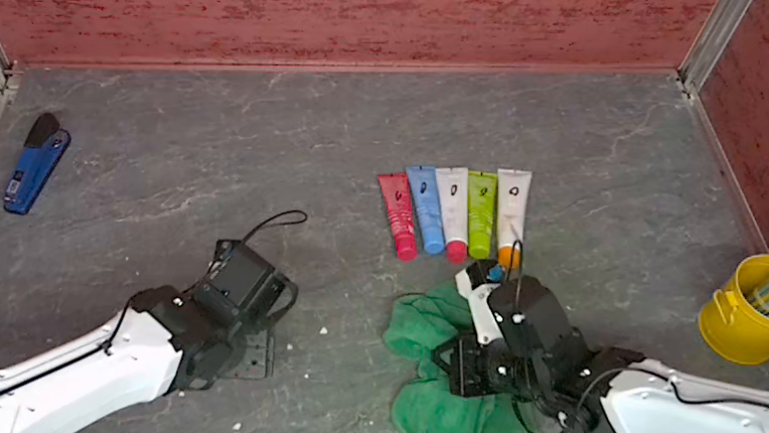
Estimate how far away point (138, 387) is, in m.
0.57
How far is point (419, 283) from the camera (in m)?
1.00
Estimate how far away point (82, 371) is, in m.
0.52
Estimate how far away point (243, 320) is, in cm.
68.6
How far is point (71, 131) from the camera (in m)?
1.15
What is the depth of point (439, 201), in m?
1.05
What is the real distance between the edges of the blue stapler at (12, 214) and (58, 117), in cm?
15.9
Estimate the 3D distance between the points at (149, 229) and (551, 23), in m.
0.71
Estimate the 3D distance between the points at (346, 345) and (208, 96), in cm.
48.2
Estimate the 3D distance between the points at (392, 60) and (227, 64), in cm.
28.5
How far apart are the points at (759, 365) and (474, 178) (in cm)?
42.6
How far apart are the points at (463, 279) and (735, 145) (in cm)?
61.2
